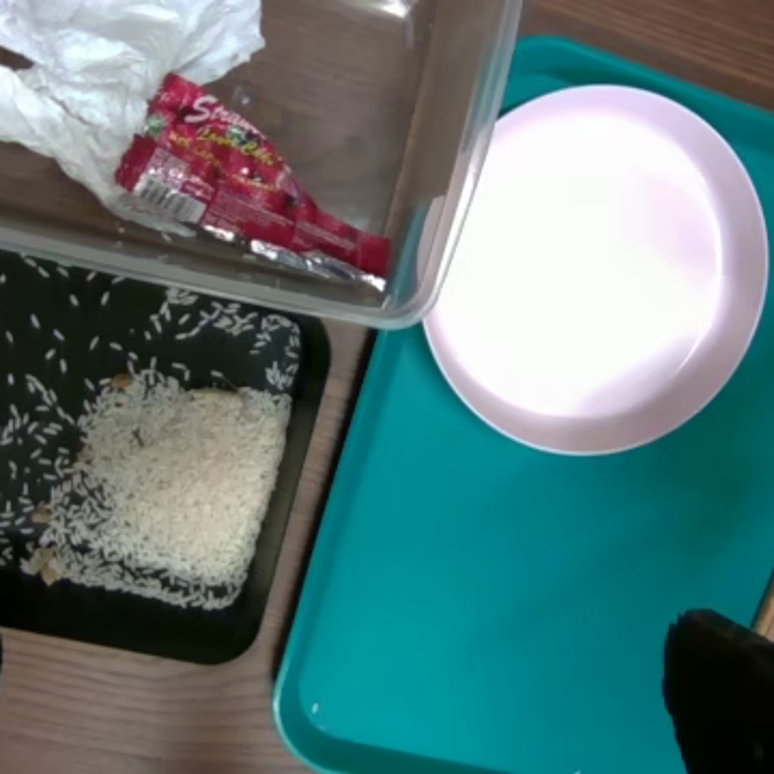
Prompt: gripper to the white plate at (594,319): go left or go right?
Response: Right

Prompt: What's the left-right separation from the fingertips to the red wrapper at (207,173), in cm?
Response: Left by 5.9 centimetres

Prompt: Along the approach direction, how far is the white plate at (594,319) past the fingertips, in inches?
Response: 11.2 inches

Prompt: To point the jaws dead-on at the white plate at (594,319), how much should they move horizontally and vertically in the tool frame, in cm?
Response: Right by 13.9 centimetres, down by 5.9 centimetres

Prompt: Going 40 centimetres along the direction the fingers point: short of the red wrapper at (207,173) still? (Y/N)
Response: N

